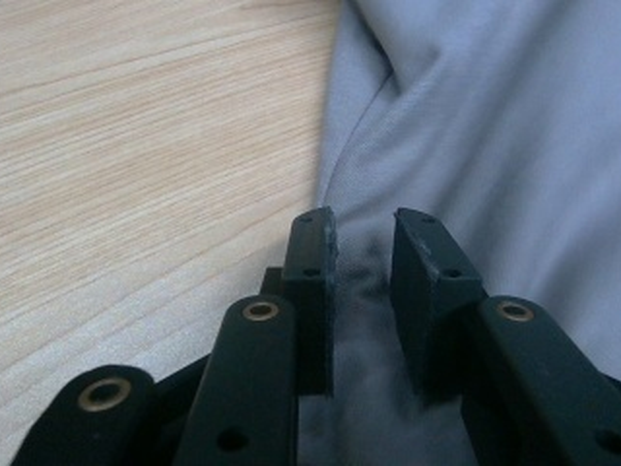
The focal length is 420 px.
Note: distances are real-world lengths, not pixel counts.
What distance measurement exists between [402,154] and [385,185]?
14 millimetres

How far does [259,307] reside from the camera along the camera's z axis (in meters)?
0.073

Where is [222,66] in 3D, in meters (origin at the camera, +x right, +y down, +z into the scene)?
(-0.033, -0.063, 0.160)

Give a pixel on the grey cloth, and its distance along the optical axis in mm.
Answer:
(542, 146), 122 mm

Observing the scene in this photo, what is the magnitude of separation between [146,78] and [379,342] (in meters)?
0.129

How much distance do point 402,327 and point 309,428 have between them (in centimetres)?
2.8

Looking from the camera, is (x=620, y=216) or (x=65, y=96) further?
(x=65, y=96)

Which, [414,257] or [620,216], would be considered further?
[620,216]

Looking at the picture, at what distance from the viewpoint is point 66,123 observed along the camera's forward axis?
146 millimetres

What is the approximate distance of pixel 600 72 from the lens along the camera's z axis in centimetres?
14.0

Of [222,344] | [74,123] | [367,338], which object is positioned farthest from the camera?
[74,123]

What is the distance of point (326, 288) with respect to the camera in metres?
0.075

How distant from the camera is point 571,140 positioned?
0.123m

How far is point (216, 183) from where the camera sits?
132 mm

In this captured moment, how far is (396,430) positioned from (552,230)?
6.3 cm

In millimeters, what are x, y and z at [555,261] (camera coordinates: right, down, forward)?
(59, 7, 99)

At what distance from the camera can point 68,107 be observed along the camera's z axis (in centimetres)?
15.0

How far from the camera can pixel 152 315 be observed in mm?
111
